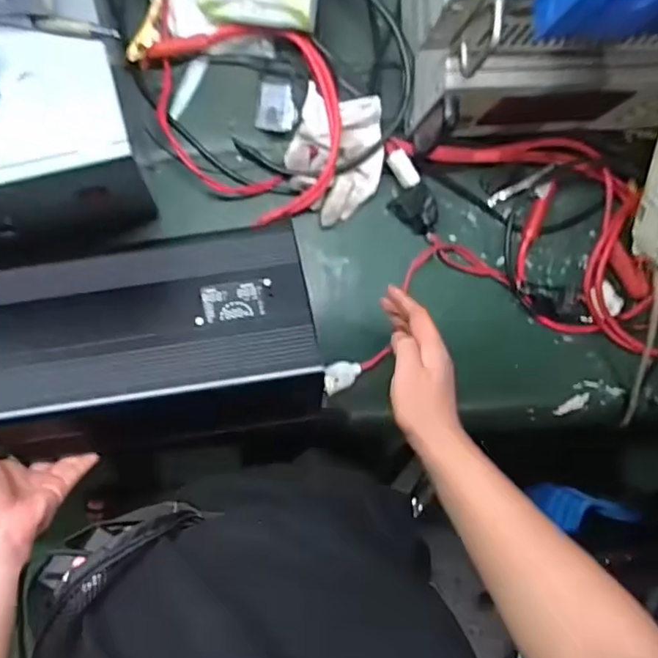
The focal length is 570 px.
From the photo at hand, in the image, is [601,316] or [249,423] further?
[601,316]

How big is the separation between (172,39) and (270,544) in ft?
1.828

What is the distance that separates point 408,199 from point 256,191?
0.586 feet

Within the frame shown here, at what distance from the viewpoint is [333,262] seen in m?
0.716

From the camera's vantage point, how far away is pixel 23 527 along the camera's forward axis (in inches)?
17.88

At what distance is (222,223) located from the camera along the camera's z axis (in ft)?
2.326

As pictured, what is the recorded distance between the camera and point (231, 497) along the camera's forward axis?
0.507 meters

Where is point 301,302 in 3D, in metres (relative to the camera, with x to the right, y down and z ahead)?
(-0.029, -0.021, 0.561)

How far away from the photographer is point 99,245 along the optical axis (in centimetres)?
65.4

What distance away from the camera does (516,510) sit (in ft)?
1.495

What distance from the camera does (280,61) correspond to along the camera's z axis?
69.7cm

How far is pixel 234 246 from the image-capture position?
0.595 meters

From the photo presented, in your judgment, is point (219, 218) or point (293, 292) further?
point (219, 218)

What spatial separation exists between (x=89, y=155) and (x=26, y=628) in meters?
0.399

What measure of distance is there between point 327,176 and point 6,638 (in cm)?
56.2

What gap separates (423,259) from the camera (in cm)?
72.4

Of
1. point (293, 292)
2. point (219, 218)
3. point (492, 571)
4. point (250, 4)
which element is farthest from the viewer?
point (219, 218)

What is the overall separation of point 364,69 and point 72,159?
0.396 meters

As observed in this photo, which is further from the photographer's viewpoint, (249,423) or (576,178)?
(576,178)

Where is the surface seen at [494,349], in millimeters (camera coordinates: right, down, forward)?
(204, 32, 760)

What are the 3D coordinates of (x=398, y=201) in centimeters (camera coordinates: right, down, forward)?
(7.7, -14.5, 72.9)

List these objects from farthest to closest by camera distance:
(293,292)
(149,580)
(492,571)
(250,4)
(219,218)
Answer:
1. (219,218)
2. (250,4)
3. (293,292)
4. (492,571)
5. (149,580)

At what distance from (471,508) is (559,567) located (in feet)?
0.256
